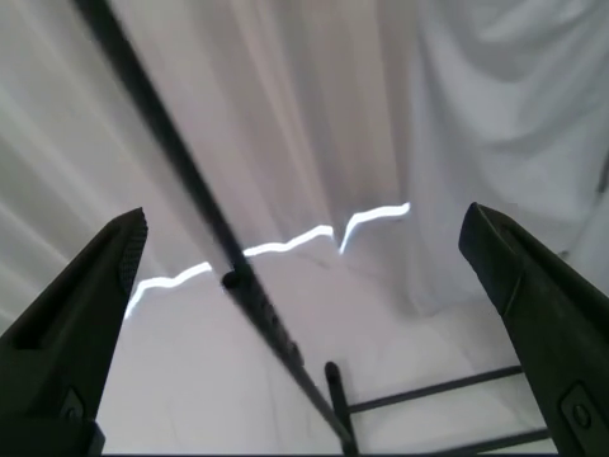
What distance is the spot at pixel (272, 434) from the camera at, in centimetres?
I'd say 107.7cm.
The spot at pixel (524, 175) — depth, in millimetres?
496mm, roughly.
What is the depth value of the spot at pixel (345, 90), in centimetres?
Approximately 108.0cm.
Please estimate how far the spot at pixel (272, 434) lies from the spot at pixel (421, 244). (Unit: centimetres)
Roughly 67.4cm.
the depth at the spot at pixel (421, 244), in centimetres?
Approximately 75.4cm.
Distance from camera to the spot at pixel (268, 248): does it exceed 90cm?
Yes
